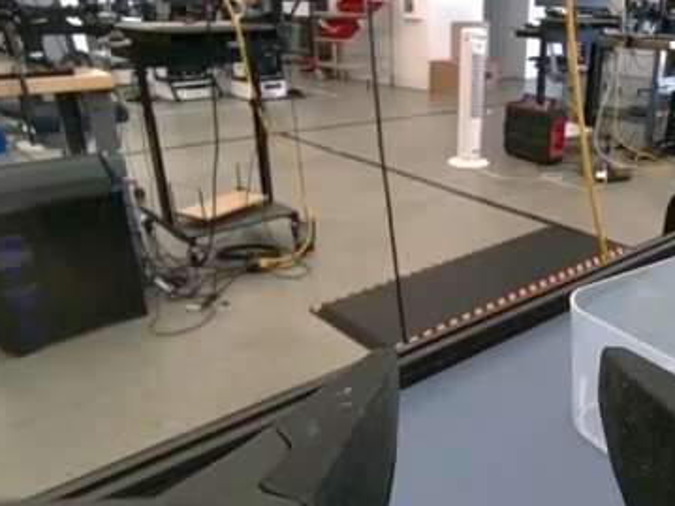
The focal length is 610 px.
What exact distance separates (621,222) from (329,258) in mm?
1555

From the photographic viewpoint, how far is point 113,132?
250.6 centimetres

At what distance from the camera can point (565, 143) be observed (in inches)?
165.05

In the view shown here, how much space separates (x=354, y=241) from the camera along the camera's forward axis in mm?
3036

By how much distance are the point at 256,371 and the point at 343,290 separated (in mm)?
636

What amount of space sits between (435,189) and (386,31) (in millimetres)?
3000

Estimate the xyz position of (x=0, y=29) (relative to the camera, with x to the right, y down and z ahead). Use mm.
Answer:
(-1200, -809, 2487)

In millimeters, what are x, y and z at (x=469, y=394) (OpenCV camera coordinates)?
(85, 91, 384)

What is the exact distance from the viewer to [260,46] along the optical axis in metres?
2.672

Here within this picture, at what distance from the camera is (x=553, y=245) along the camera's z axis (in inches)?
111.98

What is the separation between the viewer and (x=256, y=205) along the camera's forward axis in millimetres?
3103

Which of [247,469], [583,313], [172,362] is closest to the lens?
[247,469]

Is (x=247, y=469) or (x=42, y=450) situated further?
(x=42, y=450)

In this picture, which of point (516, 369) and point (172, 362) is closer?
point (516, 369)

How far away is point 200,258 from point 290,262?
0.386m

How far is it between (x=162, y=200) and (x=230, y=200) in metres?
0.340

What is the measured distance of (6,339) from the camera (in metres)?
2.198

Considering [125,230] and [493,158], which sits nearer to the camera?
[125,230]

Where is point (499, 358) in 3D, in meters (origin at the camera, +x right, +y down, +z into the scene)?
(0.114, 0.075, 0.418)

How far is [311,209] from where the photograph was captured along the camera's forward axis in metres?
3.525

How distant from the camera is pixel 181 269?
2.729 m

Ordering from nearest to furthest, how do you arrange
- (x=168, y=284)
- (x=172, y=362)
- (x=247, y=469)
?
(x=247, y=469), (x=172, y=362), (x=168, y=284)

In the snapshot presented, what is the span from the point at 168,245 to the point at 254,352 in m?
1.085
